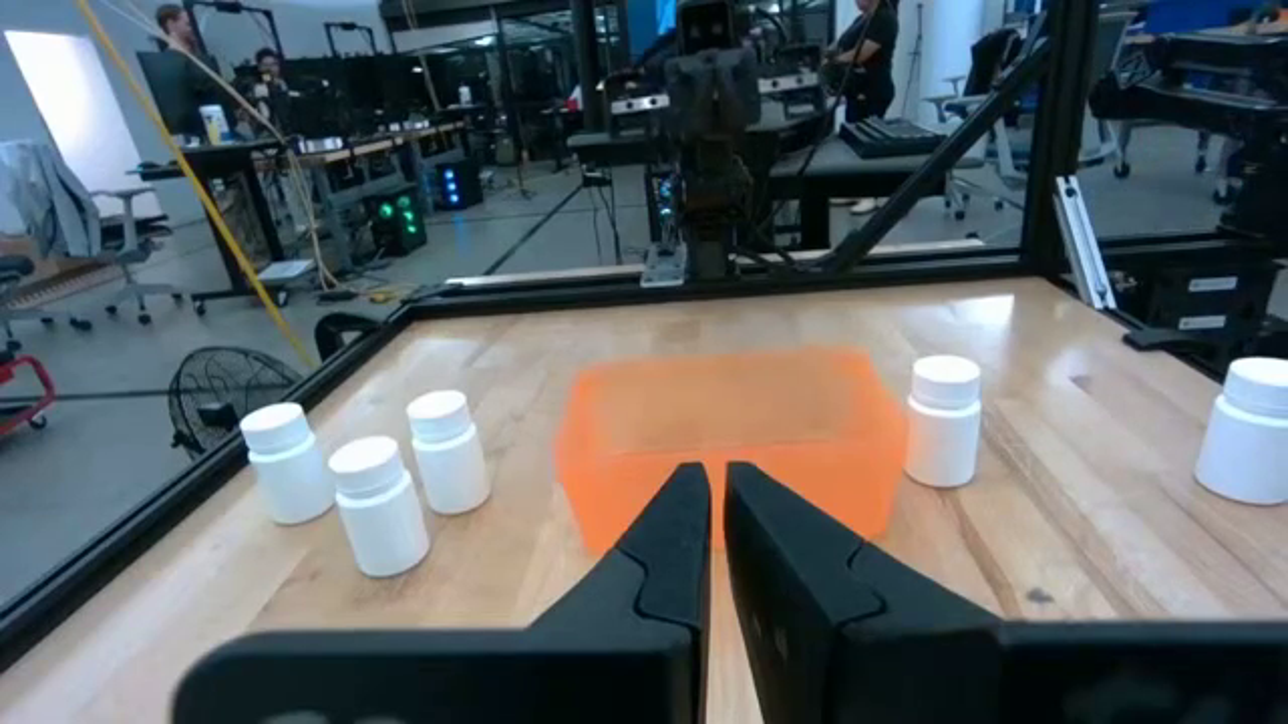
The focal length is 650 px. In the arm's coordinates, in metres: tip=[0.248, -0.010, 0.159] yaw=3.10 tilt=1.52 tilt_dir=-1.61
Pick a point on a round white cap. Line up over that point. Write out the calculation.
Round white cap: pixel (946, 375)
Where the gripper would land: below the picture
Offset right in the picture ≈ 0.148 m
Offset up in the picture ≈ 0.245 m
Picture right, in the arm's axes = (cos(yaw), sin(yaw)) = (cos(3.10), sin(3.10)) = (-0.999, 0.042)
Picture up, in the arm's axes = (-sin(yaw), cos(yaw)) = (-0.042, -0.999)
Move = offset right × picture right + offset up × picture up = 0.148 × (-0.999, 0.042) + 0.245 × (-0.042, -0.999) = (-0.158, -0.239) m
Target = tip + move = (0.248, -0.010) + (-0.158, -0.239) = (0.090, -0.249) m
Distance to move = √((-0.158)² + (-0.239)²) = 0.287 m
Already lined up (within 0.02 m)? 0.287 ≥ 0.02, so no
